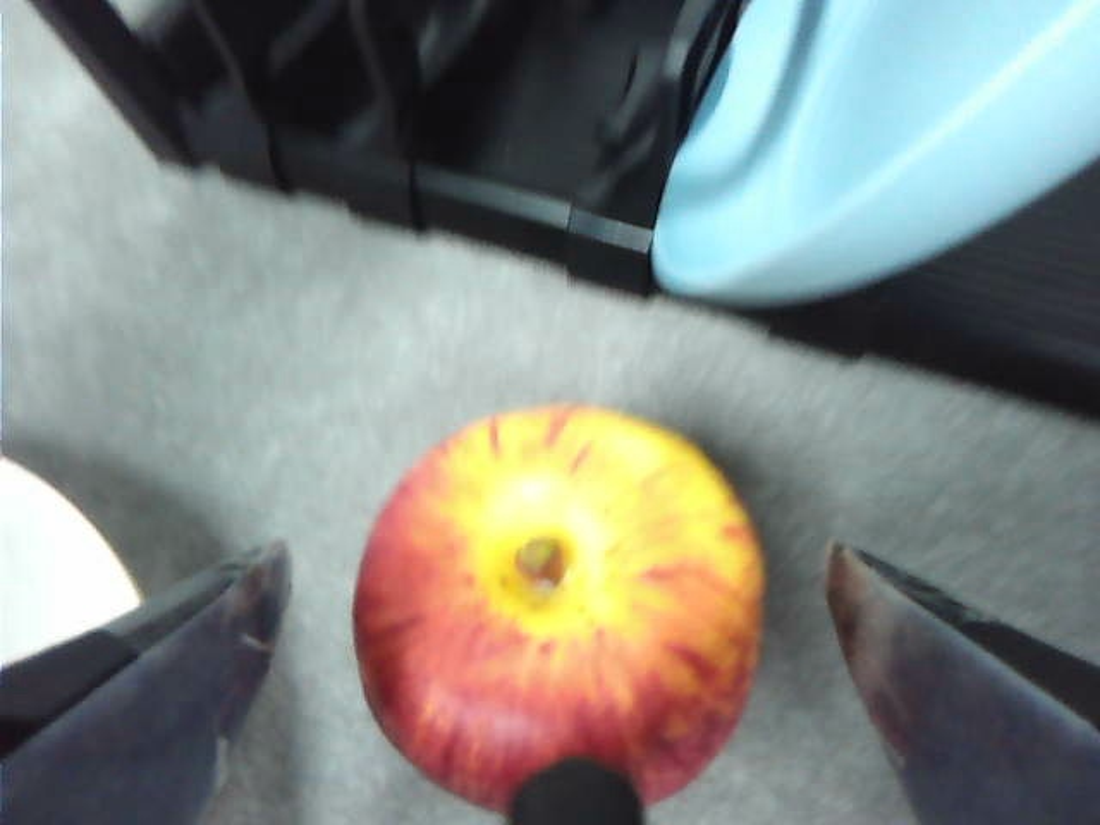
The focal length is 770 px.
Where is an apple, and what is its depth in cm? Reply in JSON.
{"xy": [559, 602], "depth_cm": 11.7}
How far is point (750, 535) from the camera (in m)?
0.124
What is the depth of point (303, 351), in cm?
21.5
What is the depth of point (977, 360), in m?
0.184
